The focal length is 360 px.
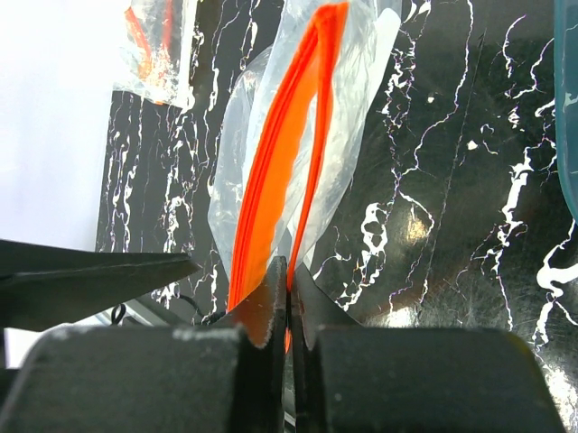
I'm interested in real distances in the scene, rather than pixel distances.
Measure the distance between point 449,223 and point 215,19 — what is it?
37.5cm

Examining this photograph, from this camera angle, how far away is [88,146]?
646 millimetres

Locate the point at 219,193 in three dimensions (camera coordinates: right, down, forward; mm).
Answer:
(-88, -32, 424)

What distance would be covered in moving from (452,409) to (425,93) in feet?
0.932

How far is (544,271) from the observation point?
0.224 m

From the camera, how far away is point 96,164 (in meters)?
0.662

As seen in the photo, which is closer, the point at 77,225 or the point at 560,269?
the point at 560,269

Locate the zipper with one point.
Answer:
(280, 153)

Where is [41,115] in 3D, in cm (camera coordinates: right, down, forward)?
(-41.8, -17.5, 58.1)

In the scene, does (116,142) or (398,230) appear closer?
(398,230)

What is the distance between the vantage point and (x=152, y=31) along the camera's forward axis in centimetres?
45.2

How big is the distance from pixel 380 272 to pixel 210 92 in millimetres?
306

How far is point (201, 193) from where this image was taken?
1.472 feet

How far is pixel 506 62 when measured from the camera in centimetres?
23.9

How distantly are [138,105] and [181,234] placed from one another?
23.6 cm

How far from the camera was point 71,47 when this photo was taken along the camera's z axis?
1.627 feet

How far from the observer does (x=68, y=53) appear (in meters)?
0.505

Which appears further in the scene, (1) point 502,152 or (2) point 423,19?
(2) point 423,19
